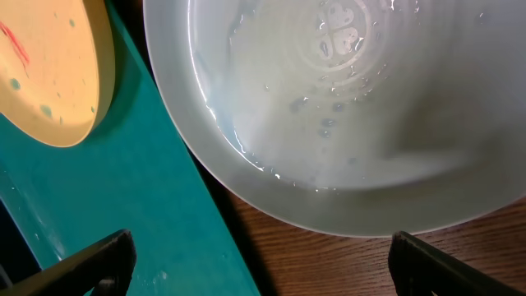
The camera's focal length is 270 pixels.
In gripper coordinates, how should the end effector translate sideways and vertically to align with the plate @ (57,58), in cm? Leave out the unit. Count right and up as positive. -15.5, 4.9
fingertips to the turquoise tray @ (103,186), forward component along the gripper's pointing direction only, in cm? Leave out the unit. 12.7
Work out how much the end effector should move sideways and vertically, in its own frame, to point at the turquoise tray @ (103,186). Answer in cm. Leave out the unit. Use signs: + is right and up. -14.0, -5.8
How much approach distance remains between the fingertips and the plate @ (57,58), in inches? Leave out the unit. 5.4
